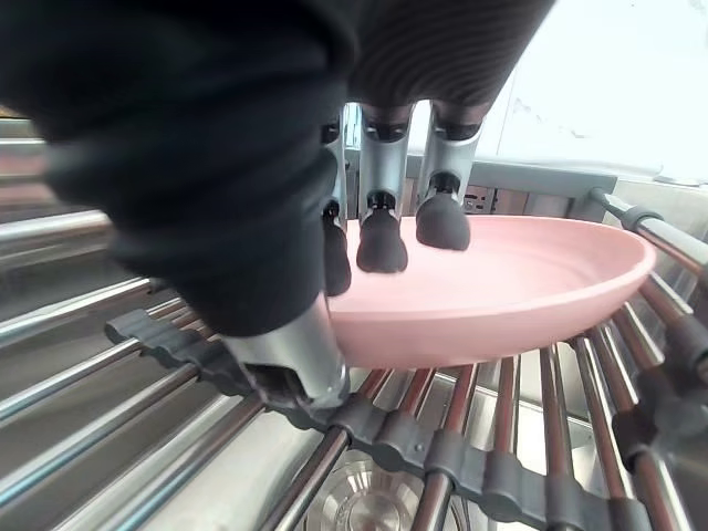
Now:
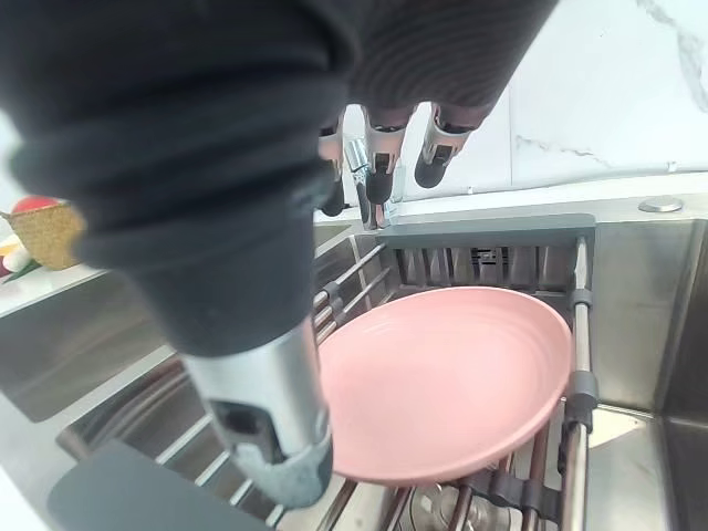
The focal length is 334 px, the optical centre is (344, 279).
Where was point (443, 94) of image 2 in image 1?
on the gripper
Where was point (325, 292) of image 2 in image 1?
hidden
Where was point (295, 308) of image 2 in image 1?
on the gripper
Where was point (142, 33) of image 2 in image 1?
on the gripper
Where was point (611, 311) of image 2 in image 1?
hidden
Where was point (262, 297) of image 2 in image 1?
on the gripper
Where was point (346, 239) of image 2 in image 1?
hidden
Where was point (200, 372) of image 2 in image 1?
on the gripper
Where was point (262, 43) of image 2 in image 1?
on the gripper
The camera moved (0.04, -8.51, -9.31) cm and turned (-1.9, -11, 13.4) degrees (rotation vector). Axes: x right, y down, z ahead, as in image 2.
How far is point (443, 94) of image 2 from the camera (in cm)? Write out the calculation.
Same point in image 1: it moves with the camera, so can't triangulate
Estimated depth ≈ 8.0 cm
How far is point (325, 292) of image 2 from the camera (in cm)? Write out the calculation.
Same point in image 1: hidden, so can't triangulate
Estimated depth ≈ 37.1 cm
